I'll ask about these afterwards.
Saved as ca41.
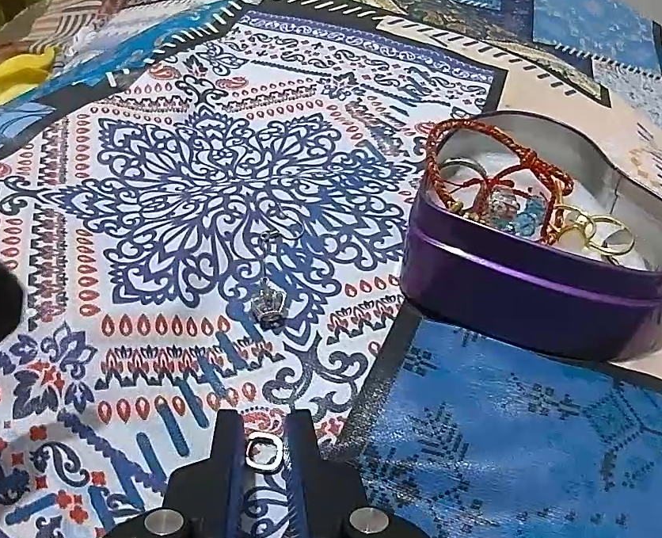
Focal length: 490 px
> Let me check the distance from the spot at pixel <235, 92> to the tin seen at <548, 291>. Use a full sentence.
From the spot at pixel <235, 92> to the tin seen at <548, 291> it is 7.5 inches.
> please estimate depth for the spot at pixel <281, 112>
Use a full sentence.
In camera coordinates, the spot at pixel <281, 112> has a depth of 9.2 inches.
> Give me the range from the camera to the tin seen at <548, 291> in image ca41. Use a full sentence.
The distance from the camera to the tin seen at <548, 291> in image ca41 comes out to 4.9 inches.
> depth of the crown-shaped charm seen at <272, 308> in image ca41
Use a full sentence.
The photo places the crown-shaped charm seen at <272, 308> in image ca41 at a depth of 5.8 inches.
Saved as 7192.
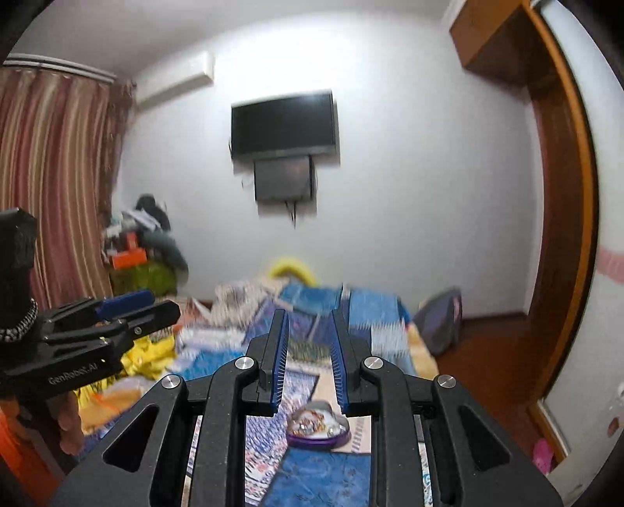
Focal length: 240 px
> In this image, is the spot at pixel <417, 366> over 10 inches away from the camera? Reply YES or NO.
YES.
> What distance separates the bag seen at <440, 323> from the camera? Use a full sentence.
The distance from the camera to the bag seen at <440, 323> comes out to 51.0 inches.
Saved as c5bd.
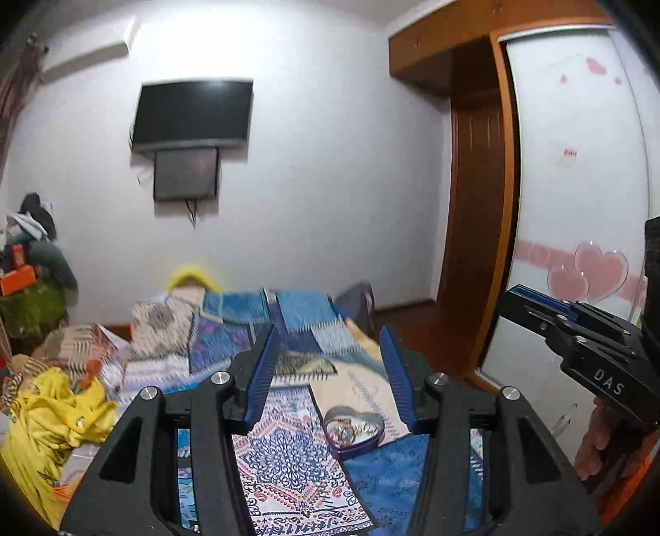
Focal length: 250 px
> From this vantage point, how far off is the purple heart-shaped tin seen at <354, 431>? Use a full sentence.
Seen from the camera, the purple heart-shaped tin seen at <354, 431> lies at a depth of 13.7 inches.
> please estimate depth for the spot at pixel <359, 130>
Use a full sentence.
From the lens, the spot at pixel <359, 130> is about 64.1 inches away.
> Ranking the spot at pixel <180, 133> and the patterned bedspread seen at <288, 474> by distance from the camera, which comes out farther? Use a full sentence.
Of the spot at pixel <180, 133> and the patterned bedspread seen at <288, 474>, the more remote from the camera is the spot at pixel <180, 133>.
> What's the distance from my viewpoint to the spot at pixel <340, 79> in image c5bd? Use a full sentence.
Judging by eye, the spot at pixel <340, 79> in image c5bd is 57.5 inches from the camera.
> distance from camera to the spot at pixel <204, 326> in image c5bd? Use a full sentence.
Relative to the camera, the spot at pixel <204, 326> in image c5bd sits at a depth of 27.1 inches.
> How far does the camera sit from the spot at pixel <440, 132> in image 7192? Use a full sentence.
The range from the camera to the spot at pixel <440, 132> in image 7192 is 51.4 inches.
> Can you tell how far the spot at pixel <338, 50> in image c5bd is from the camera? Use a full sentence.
The spot at pixel <338, 50> in image c5bd lies at roughly 54.3 inches from the camera.
